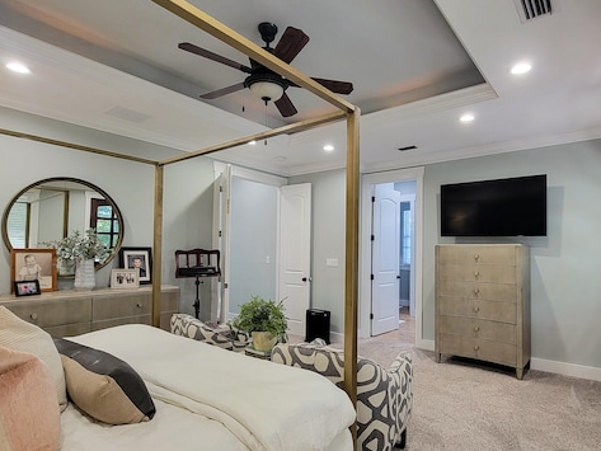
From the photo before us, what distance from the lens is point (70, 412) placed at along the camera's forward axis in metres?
1.37

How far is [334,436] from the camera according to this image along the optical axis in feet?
4.52

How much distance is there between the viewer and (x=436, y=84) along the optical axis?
3.32 metres

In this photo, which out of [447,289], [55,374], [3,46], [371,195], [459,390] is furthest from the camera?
[371,195]

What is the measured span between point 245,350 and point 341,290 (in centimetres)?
286

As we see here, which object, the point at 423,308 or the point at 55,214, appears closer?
the point at 55,214

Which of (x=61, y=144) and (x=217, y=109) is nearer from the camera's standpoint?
(x=61, y=144)

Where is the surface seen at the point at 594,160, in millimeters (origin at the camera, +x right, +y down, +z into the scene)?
(2907, -638, 3463)

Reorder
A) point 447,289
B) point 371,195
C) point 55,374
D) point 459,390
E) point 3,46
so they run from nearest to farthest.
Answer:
point 55,374 < point 3,46 < point 459,390 < point 447,289 < point 371,195

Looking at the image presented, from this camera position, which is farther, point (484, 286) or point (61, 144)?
point (484, 286)

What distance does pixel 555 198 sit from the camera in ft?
12.0

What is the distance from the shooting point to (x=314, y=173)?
555 centimetres

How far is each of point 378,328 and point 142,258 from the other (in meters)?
3.23

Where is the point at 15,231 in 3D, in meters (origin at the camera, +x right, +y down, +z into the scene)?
(-2.41, 0.07, 3.39)

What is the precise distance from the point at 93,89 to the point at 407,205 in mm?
6311

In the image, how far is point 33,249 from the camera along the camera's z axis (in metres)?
3.42

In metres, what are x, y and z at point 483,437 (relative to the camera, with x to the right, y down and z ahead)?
(1.23, 1.42, 2.29)

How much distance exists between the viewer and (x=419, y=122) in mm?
3490

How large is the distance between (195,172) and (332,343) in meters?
2.88

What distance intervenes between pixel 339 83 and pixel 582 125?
2.59 m

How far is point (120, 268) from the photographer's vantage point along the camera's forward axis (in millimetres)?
3884

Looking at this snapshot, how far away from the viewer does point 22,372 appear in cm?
113

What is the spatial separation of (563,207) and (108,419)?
417 centimetres
